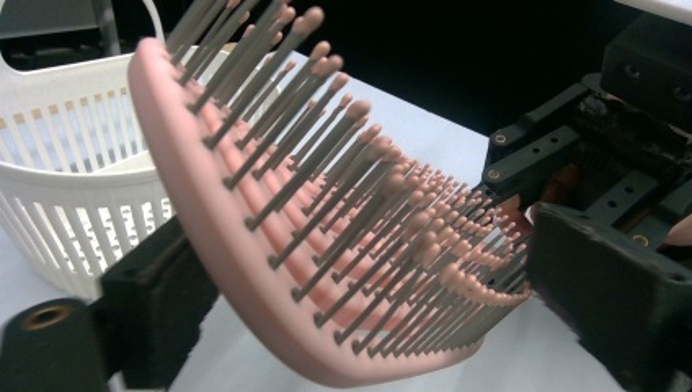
Depth to the spot at pixel 565,31, please. [inches] 39.2 inches
Farther one, the spot at pixel 30,198 or the spot at pixel 581,53? The spot at pixel 581,53
Of the two, the spot at pixel 519,75 and the spot at pixel 123,75, which is closest to the camera? The spot at pixel 123,75
Calculate the distance from the spot at pixel 565,31 to the spot at pixel 30,198. [inches] 48.3 inches
